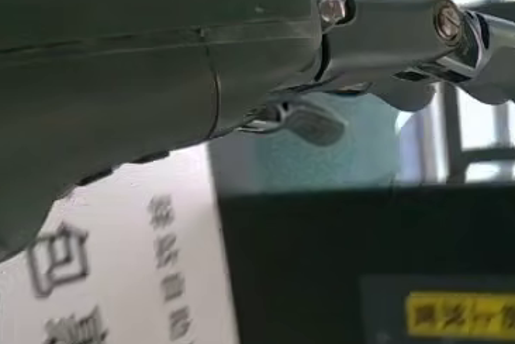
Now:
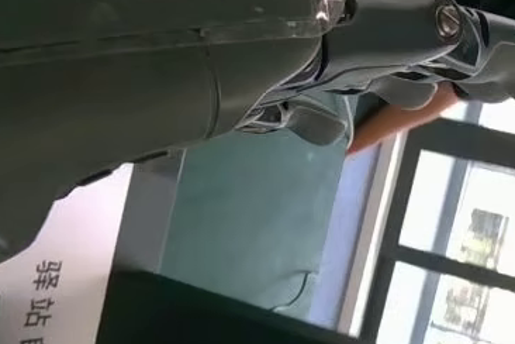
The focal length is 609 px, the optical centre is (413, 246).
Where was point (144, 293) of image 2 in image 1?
[256, 211]
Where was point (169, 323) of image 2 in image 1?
[288, 226]
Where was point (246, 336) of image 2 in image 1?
[366, 209]
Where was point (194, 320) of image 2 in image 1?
[311, 214]
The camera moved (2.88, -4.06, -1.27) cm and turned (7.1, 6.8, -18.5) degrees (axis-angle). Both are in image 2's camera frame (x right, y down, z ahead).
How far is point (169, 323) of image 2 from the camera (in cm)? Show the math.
Match in image 1: (288, 226)
Lens distortion: small
Without the rotation = (288, 226) rotated by (-7.1, -6.8, 18.5) degrees = (213, 249)
Disparity in y = 249 - 323 = -74 px
Pixels from centre = 249 - 246 = 3 px
Depth = (focal length · move down - pixels from centre · move ahead) / disparity = (609 · (-4.06) - 3 · (-1.27)) / (-74) = (-2472.54 - (-3.81)) / (-74) = -2468.73 / (-74) = 33.4 cm
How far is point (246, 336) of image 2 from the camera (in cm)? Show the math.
Match in image 1: (366, 209)
Lens distortion: small
Without the rotation = (366, 209) rotated by (-7.1, -6.8, 18.5) degrees = (296, 258)
Disparity in y = 258 - 336 = -78 px
Pixels from centre = 258 - 246 = 12 px
Depth = (focal length · move down - pixels from centre · move ahead) / disparity = (609 · (-4.06) - 12 · (-1.27)) / (-78) = (-2472.54 - (-15.24)) / (-78) = -2457.3 / (-78) = 31.5 cm
